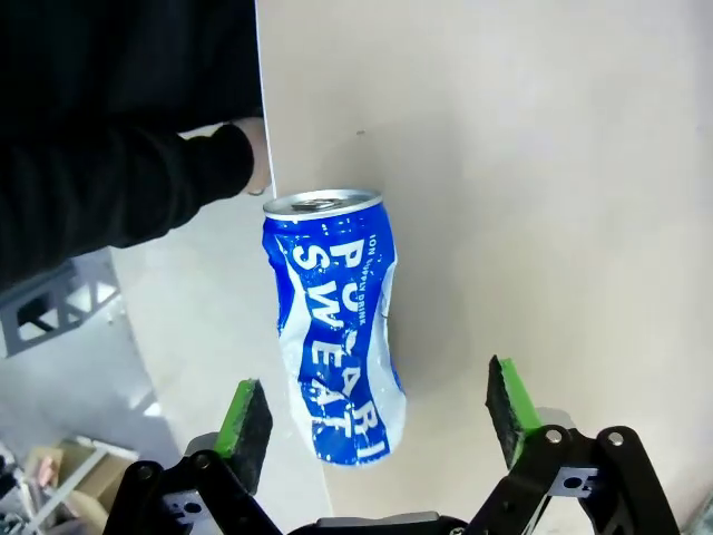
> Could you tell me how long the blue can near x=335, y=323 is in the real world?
13.2 cm
